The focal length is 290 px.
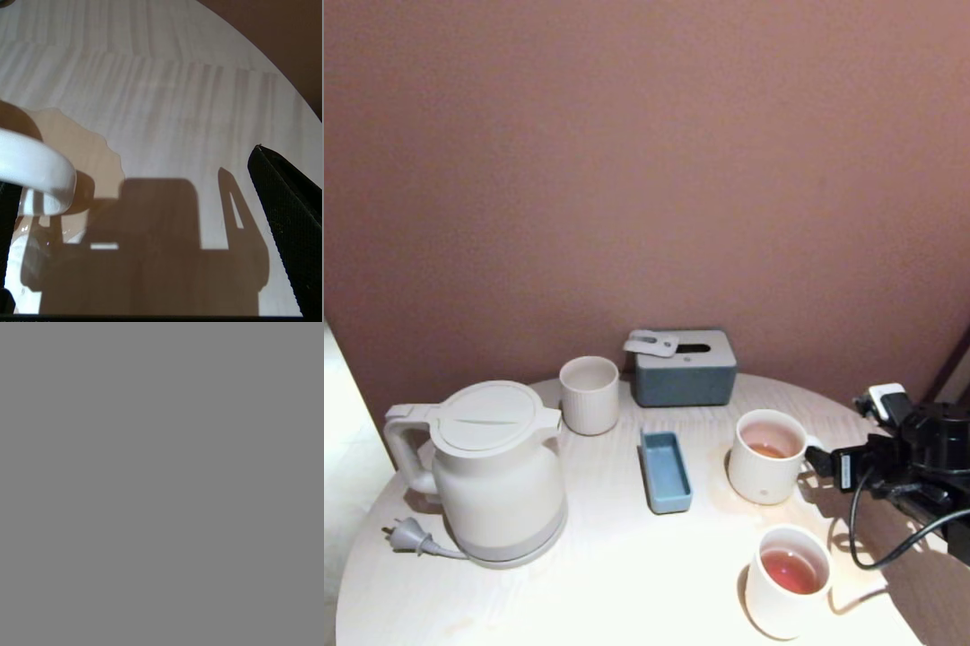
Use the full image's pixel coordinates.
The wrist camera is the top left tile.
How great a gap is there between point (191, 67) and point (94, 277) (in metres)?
0.16

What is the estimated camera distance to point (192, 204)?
0.578 feet

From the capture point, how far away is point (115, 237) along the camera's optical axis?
161 mm

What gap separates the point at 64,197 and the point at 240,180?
0.374 feet

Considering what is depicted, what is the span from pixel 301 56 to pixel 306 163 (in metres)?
0.27

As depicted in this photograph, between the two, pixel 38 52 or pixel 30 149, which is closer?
pixel 30 149

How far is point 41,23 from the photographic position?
21.7 cm

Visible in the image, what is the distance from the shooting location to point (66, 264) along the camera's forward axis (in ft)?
0.49

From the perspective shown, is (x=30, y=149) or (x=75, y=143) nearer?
(x=30, y=149)

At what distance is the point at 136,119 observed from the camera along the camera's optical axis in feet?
0.64

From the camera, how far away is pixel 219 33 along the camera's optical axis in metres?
0.24

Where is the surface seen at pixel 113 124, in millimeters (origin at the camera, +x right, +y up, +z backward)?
(-32, 24, -190)

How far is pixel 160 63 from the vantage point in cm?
21.8

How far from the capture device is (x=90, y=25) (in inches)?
8.81

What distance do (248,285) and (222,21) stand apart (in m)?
0.20

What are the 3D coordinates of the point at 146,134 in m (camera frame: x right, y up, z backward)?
(-0.010, 0.017, -0.191)

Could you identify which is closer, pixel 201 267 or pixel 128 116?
pixel 201 267
